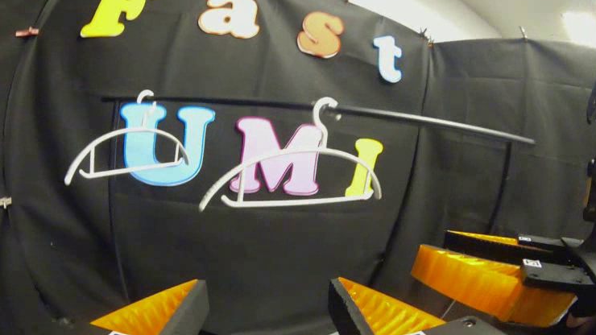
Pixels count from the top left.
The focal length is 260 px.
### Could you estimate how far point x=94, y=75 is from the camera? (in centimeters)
Its depth is about 63.6 centimeters.

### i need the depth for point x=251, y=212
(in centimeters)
Roughly 89.7 centimeters from the viewpoint.

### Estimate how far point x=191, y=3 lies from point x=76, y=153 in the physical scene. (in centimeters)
They're about 76.0 centimeters apart.

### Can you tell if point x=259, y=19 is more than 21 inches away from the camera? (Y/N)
Y

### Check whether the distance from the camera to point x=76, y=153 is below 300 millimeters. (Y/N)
N

